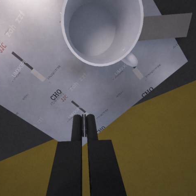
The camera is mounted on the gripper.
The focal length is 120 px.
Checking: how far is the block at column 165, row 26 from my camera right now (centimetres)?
22.0 centimetres
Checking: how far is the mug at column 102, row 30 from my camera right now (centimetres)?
22.2 centimetres
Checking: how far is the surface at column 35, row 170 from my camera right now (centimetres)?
142.6 centimetres
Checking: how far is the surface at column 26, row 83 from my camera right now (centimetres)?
24.2 centimetres
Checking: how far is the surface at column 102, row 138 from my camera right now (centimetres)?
137.5 centimetres
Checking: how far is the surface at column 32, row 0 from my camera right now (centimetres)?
18.9 centimetres
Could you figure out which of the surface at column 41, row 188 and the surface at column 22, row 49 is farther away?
The surface at column 41, row 188
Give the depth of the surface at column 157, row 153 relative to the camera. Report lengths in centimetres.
162.0 centimetres
